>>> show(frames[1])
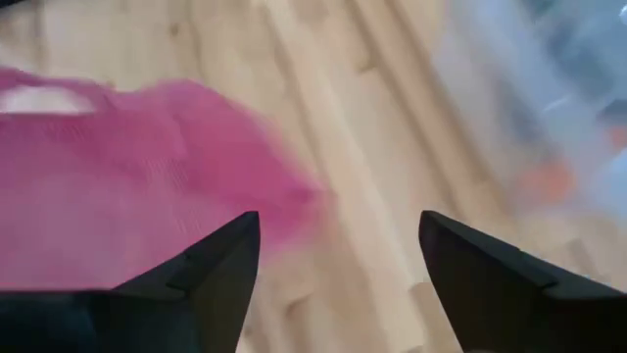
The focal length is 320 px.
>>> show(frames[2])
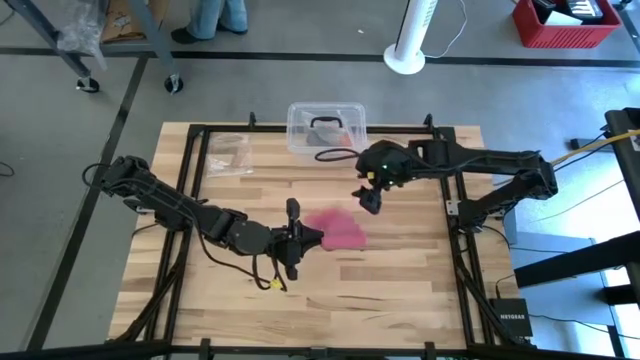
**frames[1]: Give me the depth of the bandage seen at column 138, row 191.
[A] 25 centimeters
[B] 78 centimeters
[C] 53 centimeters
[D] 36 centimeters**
D

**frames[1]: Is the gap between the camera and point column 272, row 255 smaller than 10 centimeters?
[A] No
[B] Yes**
A

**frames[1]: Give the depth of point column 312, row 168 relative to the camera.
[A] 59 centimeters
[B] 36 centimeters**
B

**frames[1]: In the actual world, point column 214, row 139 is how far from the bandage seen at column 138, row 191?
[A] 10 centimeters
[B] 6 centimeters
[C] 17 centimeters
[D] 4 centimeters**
A

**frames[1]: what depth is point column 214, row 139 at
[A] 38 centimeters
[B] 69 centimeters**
A

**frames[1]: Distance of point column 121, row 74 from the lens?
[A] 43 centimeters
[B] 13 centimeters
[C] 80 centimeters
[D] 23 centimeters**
A

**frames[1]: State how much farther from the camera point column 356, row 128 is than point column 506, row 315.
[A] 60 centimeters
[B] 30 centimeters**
B

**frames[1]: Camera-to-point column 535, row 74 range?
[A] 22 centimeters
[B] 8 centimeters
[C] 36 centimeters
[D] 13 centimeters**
C

